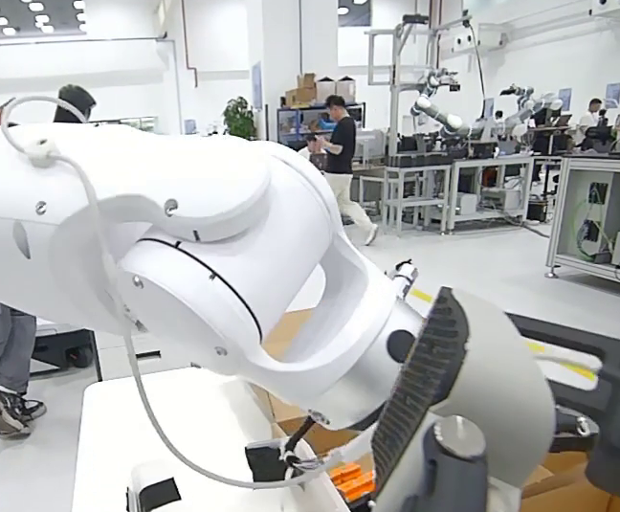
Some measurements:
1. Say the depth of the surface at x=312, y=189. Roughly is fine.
Roughly 0.2 m from the viewpoint.
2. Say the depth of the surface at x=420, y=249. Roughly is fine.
Roughly 4.7 m from the viewpoint.
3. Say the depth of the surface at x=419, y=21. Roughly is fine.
Roughly 5.7 m from the viewpoint.
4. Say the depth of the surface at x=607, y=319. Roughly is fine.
Roughly 3.0 m from the viewpoint.
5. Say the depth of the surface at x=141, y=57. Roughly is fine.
Roughly 6.4 m from the viewpoint.
